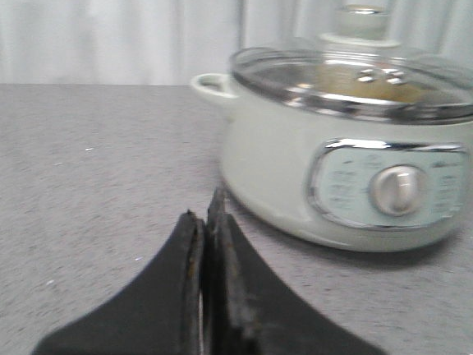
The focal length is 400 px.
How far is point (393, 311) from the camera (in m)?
0.301
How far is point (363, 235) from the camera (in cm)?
32.3
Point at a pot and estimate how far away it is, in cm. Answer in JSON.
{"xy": [347, 143], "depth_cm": 29.7}
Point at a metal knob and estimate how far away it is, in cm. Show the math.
Location: (397, 186)
Endpoints: (393, 216), (400, 165)
Span in pixels = √((400 − 393)² + (216 − 165)²) = 51 px
Actual span ≈ 4.0 cm
Depth = focal length × actual span / span in pixels = 400 × 4.0 / 51 = 31.4 cm
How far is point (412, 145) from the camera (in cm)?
29.0
